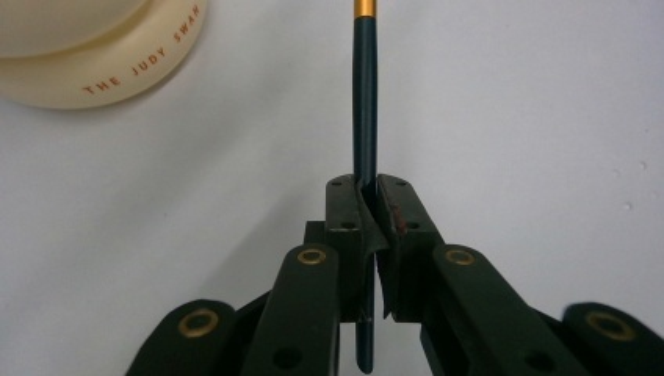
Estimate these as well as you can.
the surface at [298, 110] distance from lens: 14.8 cm
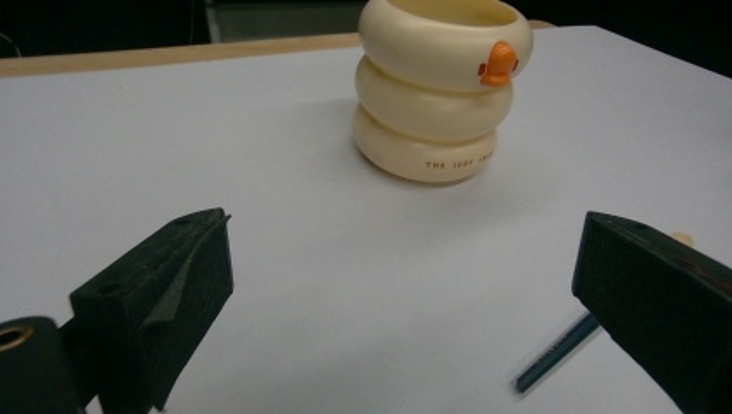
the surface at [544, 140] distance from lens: 31.1 cm
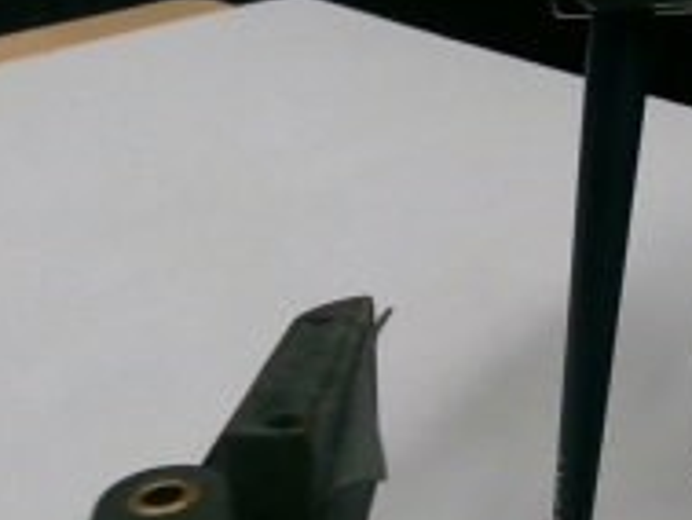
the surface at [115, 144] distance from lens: 36.0 cm
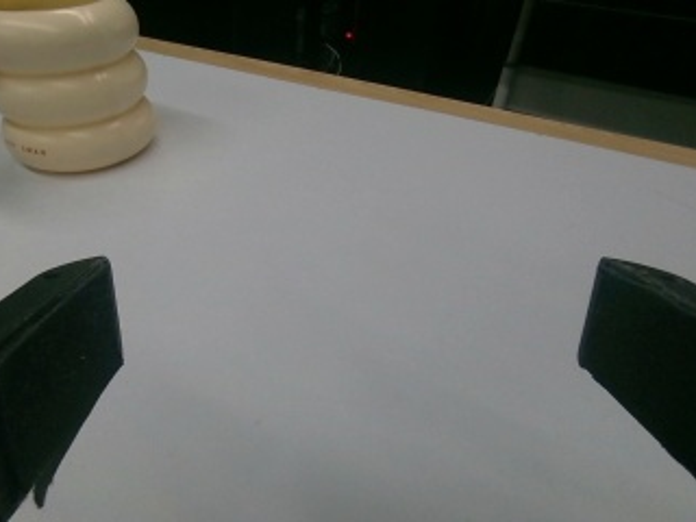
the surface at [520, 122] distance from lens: 44.1 cm
